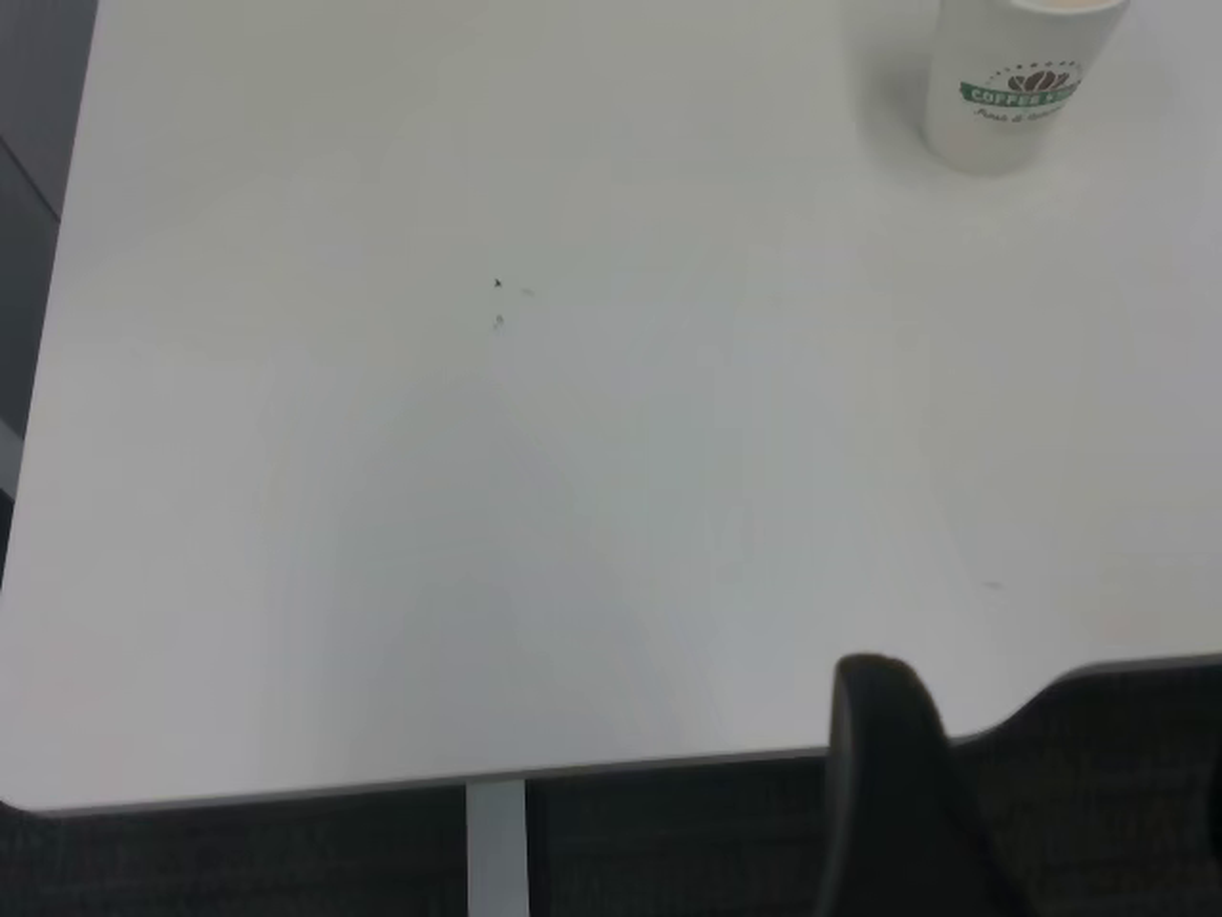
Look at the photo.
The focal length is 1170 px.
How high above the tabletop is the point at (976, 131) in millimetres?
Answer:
32
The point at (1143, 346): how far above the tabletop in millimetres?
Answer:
0
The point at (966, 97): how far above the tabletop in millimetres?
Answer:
52
